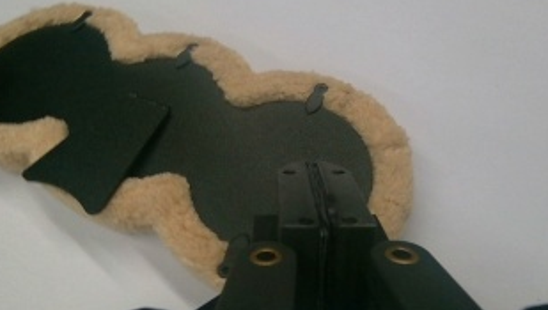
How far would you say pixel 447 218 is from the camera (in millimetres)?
199

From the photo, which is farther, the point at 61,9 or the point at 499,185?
the point at 61,9

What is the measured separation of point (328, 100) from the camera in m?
0.217

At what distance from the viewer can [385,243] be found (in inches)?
3.04

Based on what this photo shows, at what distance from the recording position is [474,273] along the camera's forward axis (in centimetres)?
18.3

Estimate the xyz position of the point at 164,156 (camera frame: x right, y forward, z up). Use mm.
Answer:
(-59, 206, -1)

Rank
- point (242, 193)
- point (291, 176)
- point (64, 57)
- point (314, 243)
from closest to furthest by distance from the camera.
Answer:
point (314, 243) → point (291, 176) → point (242, 193) → point (64, 57)

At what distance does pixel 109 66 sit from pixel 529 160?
0.256m

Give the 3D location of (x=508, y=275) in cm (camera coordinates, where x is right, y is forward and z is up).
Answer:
(11.3, 18.1, -5.8)

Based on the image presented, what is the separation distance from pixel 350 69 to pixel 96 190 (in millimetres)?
173

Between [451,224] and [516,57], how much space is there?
13.7 cm

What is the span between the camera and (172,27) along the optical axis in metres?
0.297

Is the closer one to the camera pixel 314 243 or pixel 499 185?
pixel 314 243

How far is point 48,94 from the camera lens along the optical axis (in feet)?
0.765

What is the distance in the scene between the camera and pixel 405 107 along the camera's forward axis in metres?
0.240

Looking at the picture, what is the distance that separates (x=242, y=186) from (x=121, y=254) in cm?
7.5

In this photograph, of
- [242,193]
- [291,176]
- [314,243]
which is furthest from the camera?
[242,193]

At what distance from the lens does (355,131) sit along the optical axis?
0.675 ft

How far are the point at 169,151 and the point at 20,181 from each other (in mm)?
102

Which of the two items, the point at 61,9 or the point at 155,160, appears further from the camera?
the point at 61,9

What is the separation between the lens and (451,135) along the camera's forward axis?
0.227 metres

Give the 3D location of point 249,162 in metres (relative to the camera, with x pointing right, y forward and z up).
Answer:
(-0.013, 0.201, -0.004)

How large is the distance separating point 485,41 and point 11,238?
12.71 inches
